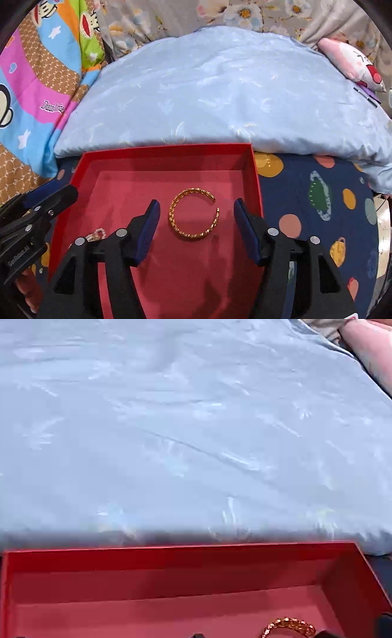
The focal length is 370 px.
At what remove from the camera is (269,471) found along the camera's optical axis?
0.322 metres

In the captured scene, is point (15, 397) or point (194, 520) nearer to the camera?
point (194, 520)

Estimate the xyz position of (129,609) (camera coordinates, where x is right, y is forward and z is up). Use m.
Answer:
(-0.039, 0.210, -0.080)

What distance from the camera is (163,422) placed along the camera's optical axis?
0.335m

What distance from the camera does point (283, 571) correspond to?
24.8cm

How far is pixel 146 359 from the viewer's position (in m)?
0.465

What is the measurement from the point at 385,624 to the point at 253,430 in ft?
0.773

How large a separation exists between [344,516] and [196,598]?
0.161m

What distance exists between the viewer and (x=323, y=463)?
0.376m

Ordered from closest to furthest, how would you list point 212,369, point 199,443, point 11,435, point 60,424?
point 11,435 < point 60,424 < point 199,443 < point 212,369

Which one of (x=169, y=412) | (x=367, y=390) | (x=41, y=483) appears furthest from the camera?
(x=367, y=390)

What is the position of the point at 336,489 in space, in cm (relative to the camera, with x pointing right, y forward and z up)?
(13.9, 34.1, -0.5)

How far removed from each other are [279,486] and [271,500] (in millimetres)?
28

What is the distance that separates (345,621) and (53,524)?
0.729 ft

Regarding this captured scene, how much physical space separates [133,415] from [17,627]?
0.214 m

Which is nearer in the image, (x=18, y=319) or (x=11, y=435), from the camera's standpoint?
(x=11, y=435)

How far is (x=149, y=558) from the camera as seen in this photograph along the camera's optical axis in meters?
0.200

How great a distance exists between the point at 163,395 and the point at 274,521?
191 millimetres

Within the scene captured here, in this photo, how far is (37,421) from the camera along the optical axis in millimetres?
284

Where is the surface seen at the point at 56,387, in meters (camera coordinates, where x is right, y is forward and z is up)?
(-0.133, 0.338, 0.094)

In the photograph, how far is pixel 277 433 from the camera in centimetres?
39.5

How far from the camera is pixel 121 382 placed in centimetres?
38.5

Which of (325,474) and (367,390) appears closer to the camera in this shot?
(325,474)
